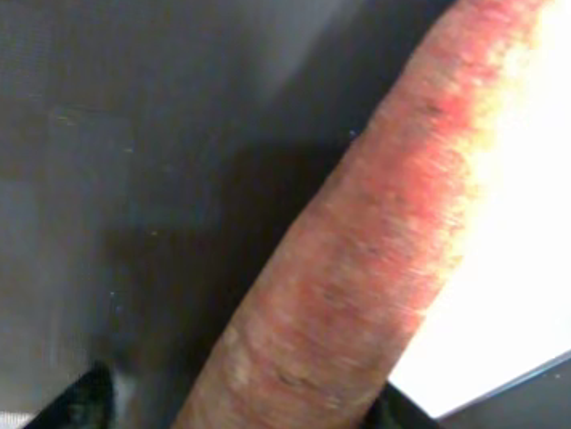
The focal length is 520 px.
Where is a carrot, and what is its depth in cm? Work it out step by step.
Pixel: (329, 315)
Edge pixels: (333, 175), (461, 254)
Span in pixels = sqrt((461 - 333)^2 + (254 - 175)^2) = 150 px
Real span ≈ 2.0 cm
Distance from the camera = focal length * real span / span in pixels = 520 * 2.0 / 150 = 6.9 cm
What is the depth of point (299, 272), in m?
0.07
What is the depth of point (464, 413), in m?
0.10
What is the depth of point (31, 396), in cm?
9.6
